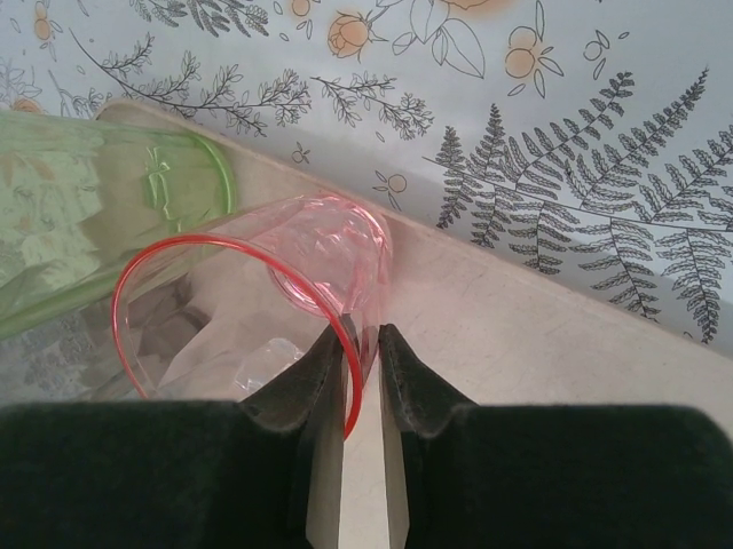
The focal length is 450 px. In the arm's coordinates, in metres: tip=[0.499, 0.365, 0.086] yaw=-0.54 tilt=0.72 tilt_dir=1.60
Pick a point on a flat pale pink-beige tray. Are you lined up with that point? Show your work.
Flat pale pink-beige tray: at (514, 343)
Going straight down, the gripper lands at: (422, 282)
Error right in the picture: about 0.041 m
Error up in the picture: about -0.023 m
Picture right, in the arm's axes = (cos(yaw), sin(yaw)) = (cos(-0.54), sin(-0.54)) = (0.858, -0.514)
Picture up, in the arm's axes = (-sin(yaw), cos(yaw)) = (0.514, 0.858)
Move = error right * picture right + error up * picture up = 0.041 * (0.858, -0.514) + (-0.023) * (0.514, 0.858) = (0.023, -0.041) m
New position = tip + move = (0.499, 0.365) + (0.023, -0.041) = (0.522, 0.324) m
Distance to move = sqrt(0.023^2 + (-0.041)^2) = 0.047 m
Lined up (within 0.02 m)? 0.047 >= 0.02, so no
